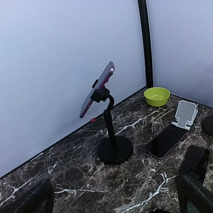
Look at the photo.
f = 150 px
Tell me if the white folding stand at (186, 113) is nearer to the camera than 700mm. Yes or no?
yes
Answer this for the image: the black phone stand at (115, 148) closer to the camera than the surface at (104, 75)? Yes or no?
no
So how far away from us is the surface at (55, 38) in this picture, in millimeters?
~454mm
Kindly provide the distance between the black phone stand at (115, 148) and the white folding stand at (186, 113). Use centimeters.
~27.2cm
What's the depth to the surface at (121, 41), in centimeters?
~63.4cm
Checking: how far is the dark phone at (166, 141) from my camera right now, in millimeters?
~444mm
